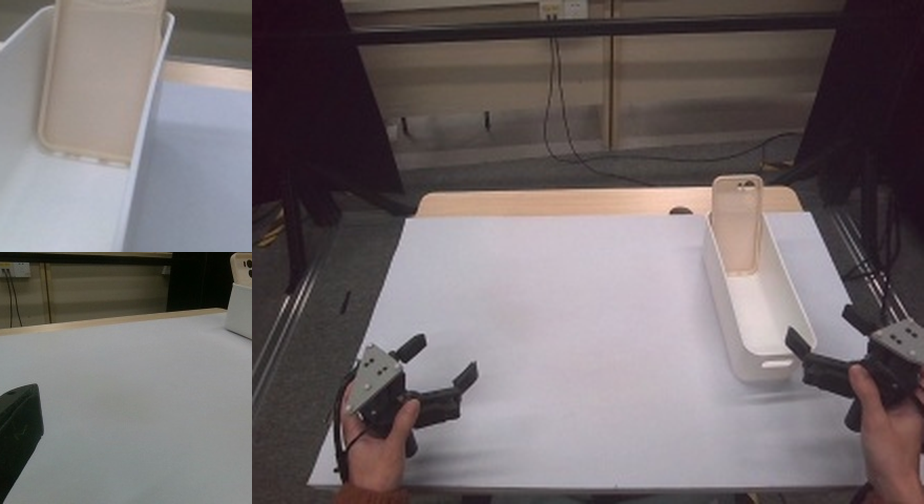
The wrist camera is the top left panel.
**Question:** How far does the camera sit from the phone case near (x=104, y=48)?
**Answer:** 12.7 inches

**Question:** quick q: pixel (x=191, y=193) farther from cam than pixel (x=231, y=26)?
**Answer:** nope

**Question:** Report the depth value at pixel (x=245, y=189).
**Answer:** 12.2 inches

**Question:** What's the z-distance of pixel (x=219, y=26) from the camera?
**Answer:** 61.0 inches

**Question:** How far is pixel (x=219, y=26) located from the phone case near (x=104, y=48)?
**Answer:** 51.1 inches

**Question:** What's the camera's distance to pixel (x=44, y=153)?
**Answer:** 12.5 inches

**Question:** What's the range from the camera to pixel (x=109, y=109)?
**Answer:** 12.6 inches

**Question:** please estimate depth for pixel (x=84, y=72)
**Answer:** 12.7 inches

